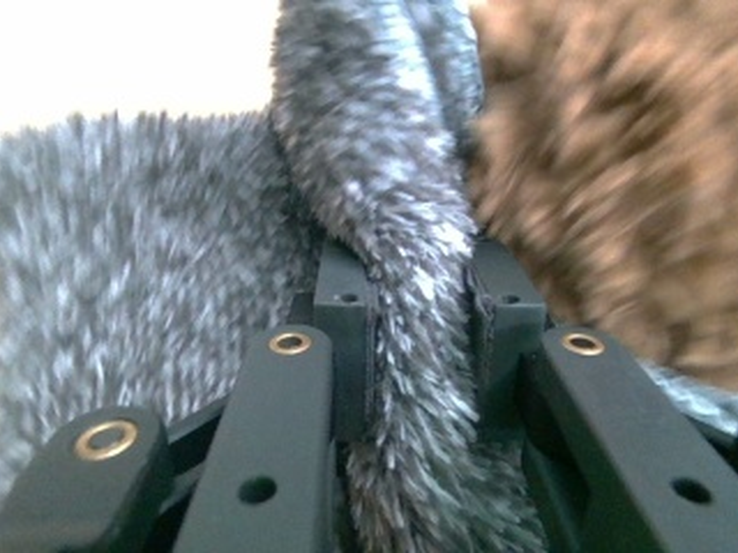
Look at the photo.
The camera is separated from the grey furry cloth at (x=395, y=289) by 92 mm.
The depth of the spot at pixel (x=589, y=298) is 102 mm.
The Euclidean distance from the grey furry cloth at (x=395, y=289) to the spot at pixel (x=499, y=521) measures 42 mm.
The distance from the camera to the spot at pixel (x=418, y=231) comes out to 95 mm.
